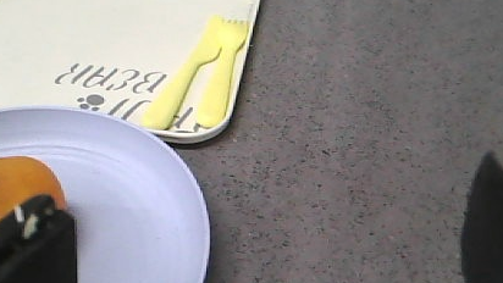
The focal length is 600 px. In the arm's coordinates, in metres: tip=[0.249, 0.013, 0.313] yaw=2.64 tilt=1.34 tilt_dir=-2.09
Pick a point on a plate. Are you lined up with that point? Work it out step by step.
Plate: at (136, 199)
Going straight down, the gripper lands: below the image
Error right in the image ≈ -0.071 m
Error up in the image ≈ 0.188 m
Image right, in the arm's axes = (cos(yaw), sin(yaw)) = (cos(2.64), sin(2.64)) = (-0.877, 0.481)
Image up, in the arm's axes = (-sin(yaw), cos(yaw)) = (-0.481, -0.877)
Move = error right × image right + error up × image up = -0.071 × (-0.877, 0.481) + 0.188 × (-0.481, -0.877) = (-0.028, -0.199) m
New position = tip + move = (0.249, 0.013) + (-0.028, -0.199) = (0.221, -0.186) m
Distance to move = √((-0.028)² + (-0.199)²) = 0.201 m
Lined up (within 0.02 m)? 0.201 ≥ 0.02, so no
